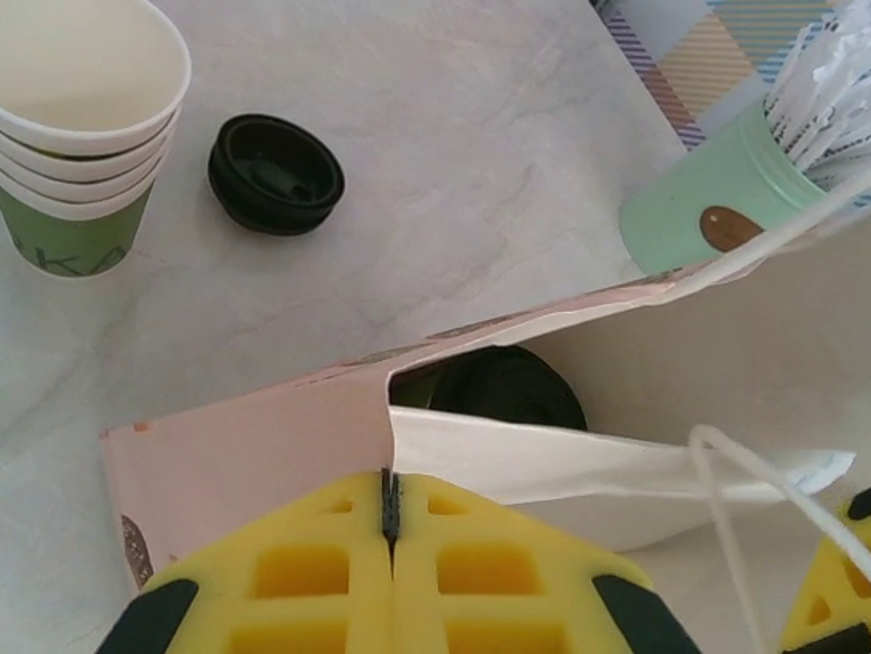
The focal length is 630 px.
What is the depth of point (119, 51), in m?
0.29
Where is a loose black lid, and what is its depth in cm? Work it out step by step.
Pixel: (277, 171)
Endpoints: (210, 156), (339, 199)
Size in pixels = √((339 − 210)² + (199 − 156)²) = 136 px
Actual size ≈ 8.6 cm
Depth = focal length × actual size / size in pixels = 630 × 8.6 / 136 = 39.8 cm
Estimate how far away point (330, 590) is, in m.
0.07
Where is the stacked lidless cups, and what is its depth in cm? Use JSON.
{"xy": [67, 109], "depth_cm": 32.2}
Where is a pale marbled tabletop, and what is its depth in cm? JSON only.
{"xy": [446, 80], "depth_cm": 57.9}
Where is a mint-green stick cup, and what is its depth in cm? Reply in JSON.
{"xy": [707, 199], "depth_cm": 50.5}
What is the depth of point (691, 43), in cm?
74.3
